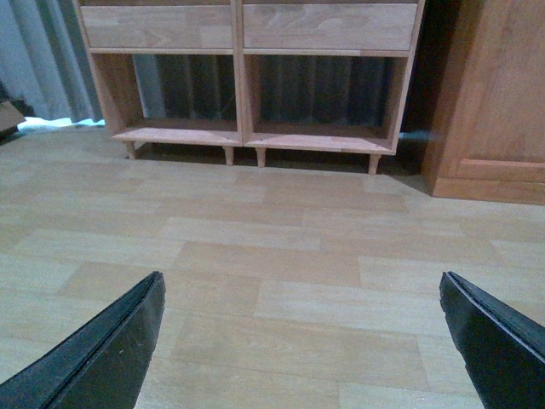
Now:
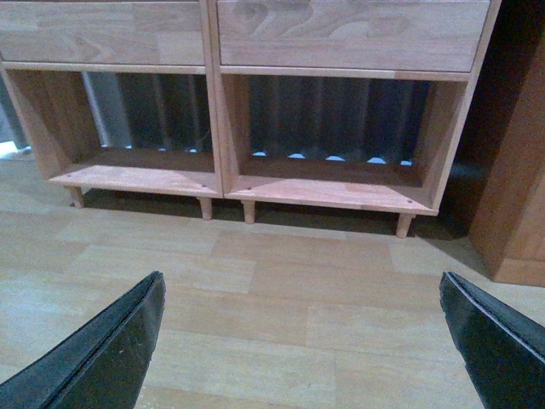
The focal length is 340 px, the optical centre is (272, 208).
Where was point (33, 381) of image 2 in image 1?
on the gripper
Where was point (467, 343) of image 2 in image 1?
on the gripper
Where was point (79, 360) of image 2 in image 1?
on the gripper
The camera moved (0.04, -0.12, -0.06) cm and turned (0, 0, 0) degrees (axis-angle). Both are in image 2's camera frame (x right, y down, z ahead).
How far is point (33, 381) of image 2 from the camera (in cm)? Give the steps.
In image 1: it moves with the camera, so can't triangulate
Depth by eye ≈ 6.2 cm
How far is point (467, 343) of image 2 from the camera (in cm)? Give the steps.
In image 1: it moves with the camera, so can't triangulate
Depth by eye ≈ 8.8 cm
